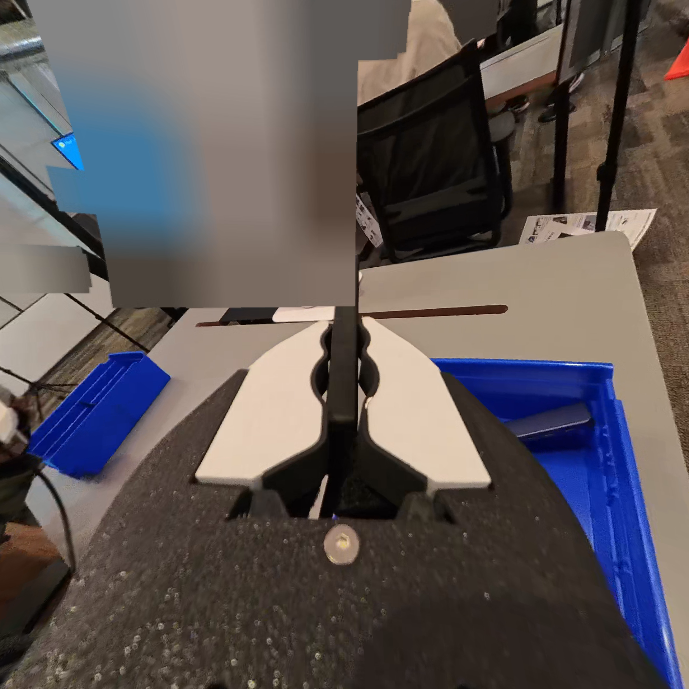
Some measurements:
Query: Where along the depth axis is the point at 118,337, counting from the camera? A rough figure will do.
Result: 386 cm.
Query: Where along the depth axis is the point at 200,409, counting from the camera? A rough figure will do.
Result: 8 cm.
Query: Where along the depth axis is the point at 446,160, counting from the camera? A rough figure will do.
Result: 100 cm.
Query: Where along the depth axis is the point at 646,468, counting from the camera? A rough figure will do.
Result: 27 cm.
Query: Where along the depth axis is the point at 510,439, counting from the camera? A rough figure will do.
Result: 7 cm.
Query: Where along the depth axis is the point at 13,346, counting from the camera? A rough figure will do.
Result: 383 cm.
